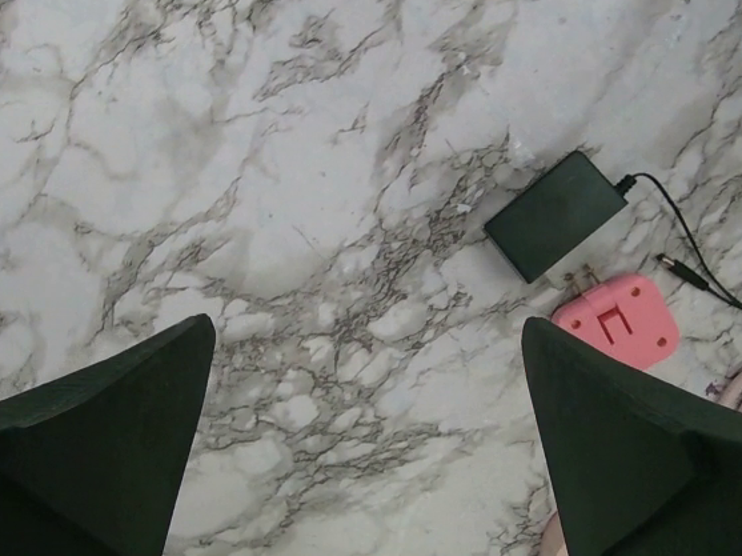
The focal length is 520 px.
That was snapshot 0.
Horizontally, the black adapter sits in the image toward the right.
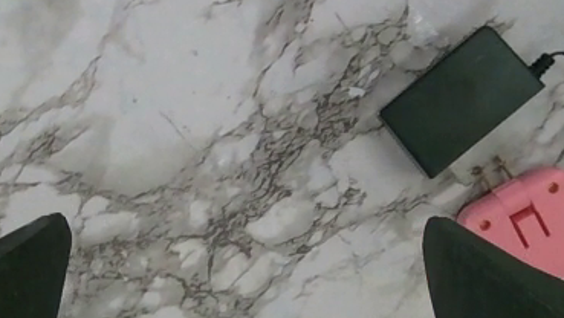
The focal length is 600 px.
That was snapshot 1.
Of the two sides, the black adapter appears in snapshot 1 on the right.
